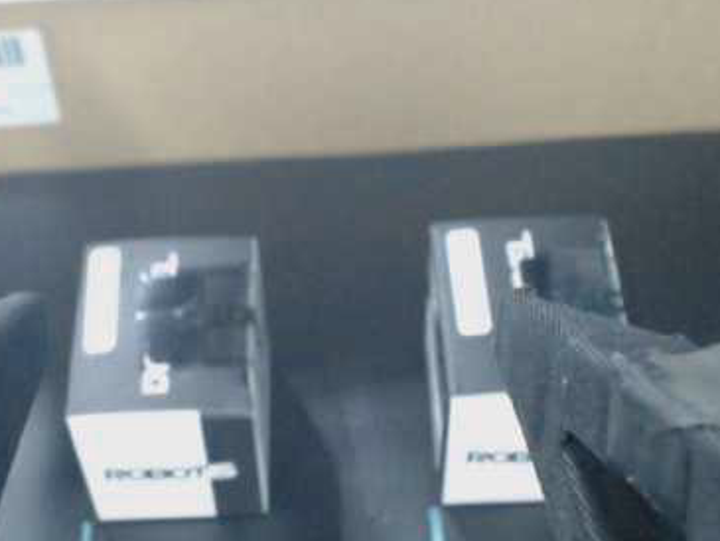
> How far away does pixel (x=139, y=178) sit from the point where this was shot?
44.4 cm
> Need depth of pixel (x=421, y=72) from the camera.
42.6 cm
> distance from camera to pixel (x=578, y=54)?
42.5 cm
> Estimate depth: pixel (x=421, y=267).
41.8 cm
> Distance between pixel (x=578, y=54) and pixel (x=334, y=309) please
11.5 cm
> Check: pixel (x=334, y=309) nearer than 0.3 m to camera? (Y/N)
N
